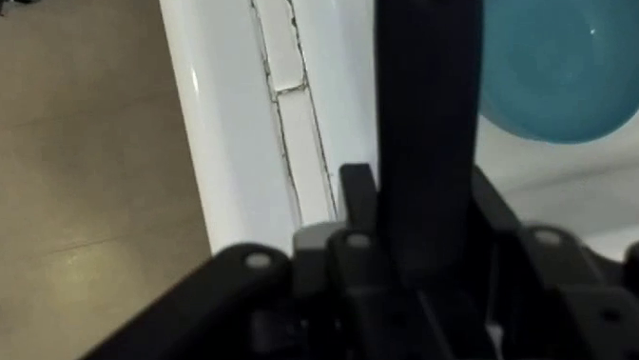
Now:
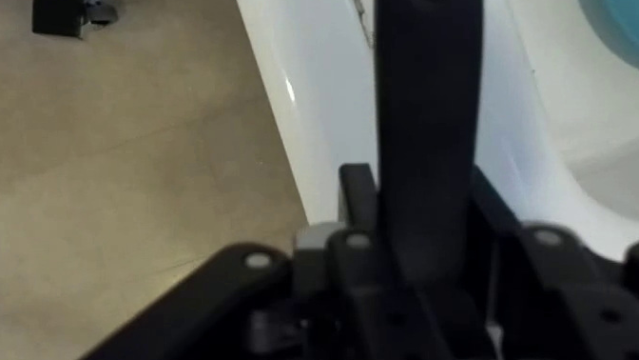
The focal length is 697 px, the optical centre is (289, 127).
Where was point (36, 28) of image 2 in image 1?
out of view
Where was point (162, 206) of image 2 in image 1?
[64, 187]
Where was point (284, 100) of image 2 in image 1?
[199, 135]
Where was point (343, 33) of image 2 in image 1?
[252, 90]
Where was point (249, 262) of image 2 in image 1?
on the gripper
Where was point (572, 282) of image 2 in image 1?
on the gripper
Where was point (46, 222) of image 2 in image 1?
out of view
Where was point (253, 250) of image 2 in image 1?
on the gripper
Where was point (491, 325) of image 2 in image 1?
on the gripper
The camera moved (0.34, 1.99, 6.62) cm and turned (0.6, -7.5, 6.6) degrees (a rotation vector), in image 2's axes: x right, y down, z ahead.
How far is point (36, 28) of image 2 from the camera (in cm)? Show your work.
Same point in image 1: out of view, so can't triangulate
Depth by eye: about 109.7 cm
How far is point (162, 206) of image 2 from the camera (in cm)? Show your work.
Same point in image 1: (64, 187)
Lens distortion: small
Without the rotation = (64, 187) rotated by (-0.6, 7.5, -6.6) degrees = (169, 212)
Shift in x = 169 - 162 = 7 px, too small to triangulate
Depth by eye: about 122.2 cm
